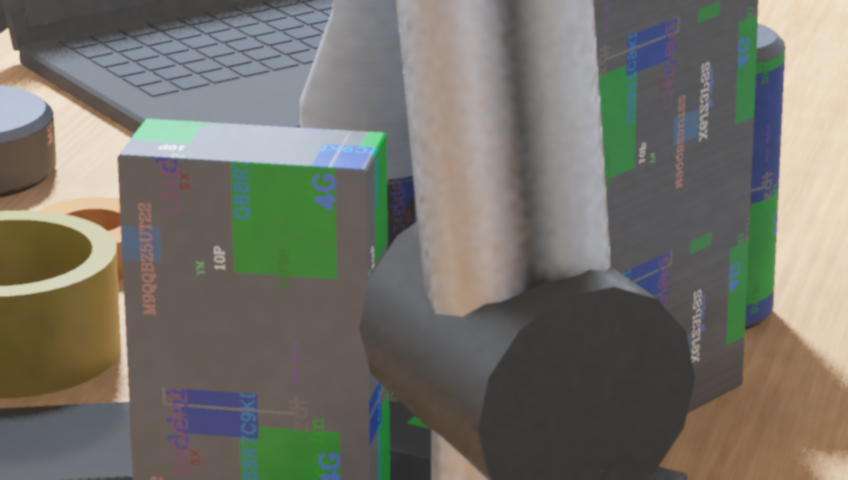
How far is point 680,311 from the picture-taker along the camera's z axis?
1187 millimetres

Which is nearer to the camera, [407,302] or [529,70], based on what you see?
[529,70]

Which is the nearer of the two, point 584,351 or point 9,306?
point 584,351

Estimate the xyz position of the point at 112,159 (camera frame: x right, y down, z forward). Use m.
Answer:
(-0.162, -0.042, 1.493)

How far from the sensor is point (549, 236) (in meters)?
0.80

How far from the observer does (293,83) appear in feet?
5.13

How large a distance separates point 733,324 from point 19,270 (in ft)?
1.07

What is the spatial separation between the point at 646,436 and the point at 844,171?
0.67 metres

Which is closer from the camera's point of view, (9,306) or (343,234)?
(343,234)

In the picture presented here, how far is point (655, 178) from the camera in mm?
1149

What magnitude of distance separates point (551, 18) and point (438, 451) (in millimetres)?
145

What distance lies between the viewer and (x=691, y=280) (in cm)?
118.7

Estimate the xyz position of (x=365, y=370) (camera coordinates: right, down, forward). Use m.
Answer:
(-0.021, 0.047, 1.027)

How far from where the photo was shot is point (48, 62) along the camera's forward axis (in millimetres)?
1600

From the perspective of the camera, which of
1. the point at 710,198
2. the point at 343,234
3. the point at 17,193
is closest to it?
the point at 343,234

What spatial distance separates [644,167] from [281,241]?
0.626ft

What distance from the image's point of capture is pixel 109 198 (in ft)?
4.56

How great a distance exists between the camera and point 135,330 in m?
1.04

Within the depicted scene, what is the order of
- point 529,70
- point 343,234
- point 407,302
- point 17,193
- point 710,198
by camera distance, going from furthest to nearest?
point 17,193
point 710,198
point 343,234
point 407,302
point 529,70

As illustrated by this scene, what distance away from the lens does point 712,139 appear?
1172 millimetres

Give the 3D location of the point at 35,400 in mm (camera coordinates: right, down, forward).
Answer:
(-166, 69, 1227)

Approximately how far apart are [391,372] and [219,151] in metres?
0.19

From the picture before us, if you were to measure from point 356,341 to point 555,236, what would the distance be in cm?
23.3
